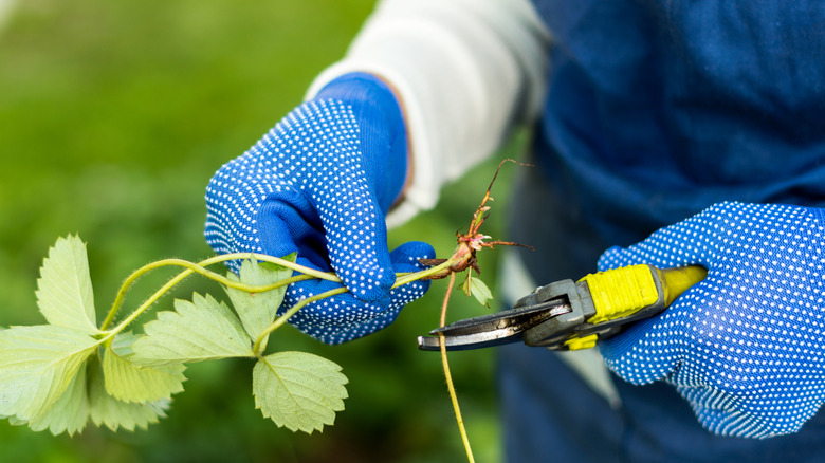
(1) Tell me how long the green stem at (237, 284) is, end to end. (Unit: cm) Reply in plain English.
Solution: Around 17.9 cm, longest side.
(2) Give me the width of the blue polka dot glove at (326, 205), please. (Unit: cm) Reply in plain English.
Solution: Somewhere near 11.0 cm.
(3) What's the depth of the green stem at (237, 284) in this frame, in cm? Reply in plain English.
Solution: It's 47.9 cm away.
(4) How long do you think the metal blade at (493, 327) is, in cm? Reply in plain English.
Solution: Roughly 8.4 cm.
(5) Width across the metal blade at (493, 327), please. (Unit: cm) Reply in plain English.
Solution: Maybe 1.7 cm.
